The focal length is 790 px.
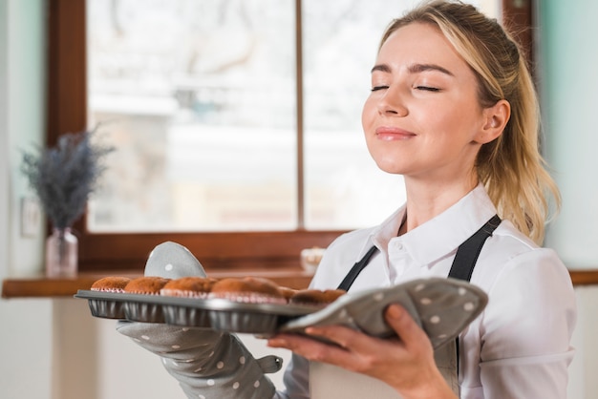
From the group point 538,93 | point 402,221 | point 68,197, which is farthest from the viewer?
point 538,93

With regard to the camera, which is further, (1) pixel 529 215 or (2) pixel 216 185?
(2) pixel 216 185

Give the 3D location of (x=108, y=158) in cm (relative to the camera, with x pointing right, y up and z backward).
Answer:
(-57, 12, -236)

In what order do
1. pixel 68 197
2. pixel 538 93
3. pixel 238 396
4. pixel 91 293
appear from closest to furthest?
1. pixel 91 293
2. pixel 238 396
3. pixel 68 197
4. pixel 538 93

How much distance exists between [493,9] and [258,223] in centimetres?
102

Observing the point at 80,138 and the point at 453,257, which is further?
the point at 80,138

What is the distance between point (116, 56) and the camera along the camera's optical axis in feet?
7.81

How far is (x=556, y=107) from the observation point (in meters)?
2.49

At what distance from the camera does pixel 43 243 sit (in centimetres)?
227

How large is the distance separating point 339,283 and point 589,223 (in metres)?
1.30

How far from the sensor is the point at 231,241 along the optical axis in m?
2.40

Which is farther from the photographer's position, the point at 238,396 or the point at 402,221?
the point at 402,221

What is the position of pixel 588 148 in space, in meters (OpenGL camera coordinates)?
(0.86, 0.15, -2.35)

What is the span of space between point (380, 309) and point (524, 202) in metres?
0.69

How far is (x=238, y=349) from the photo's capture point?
1.08 metres

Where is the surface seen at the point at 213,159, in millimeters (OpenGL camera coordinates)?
(-262, 121, -2416)

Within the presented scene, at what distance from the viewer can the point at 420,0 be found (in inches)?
54.4

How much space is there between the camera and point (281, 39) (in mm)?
2465

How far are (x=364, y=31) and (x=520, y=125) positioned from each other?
1267 mm

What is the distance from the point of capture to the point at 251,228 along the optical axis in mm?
2439

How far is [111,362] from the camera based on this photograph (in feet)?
6.92

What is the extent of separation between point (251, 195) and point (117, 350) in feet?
2.07

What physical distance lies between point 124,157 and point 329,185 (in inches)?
24.9
